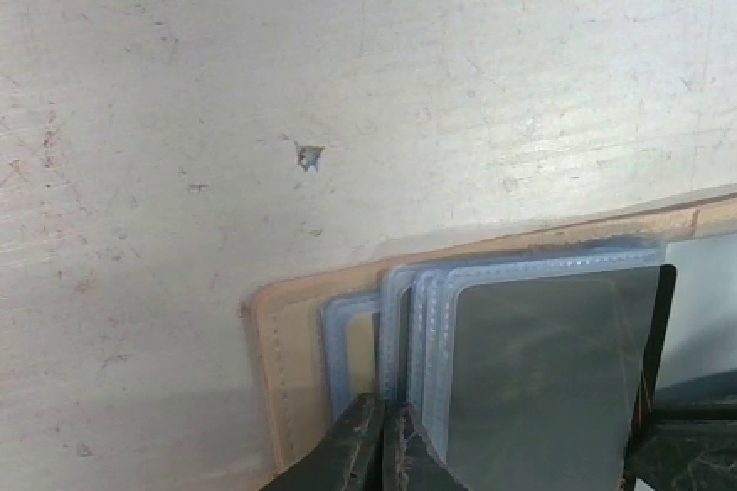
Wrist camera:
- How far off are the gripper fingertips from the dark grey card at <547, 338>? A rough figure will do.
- approx. 4 centimetres
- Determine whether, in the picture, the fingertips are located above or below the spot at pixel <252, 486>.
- above
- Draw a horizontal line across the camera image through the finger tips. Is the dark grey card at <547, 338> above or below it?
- above
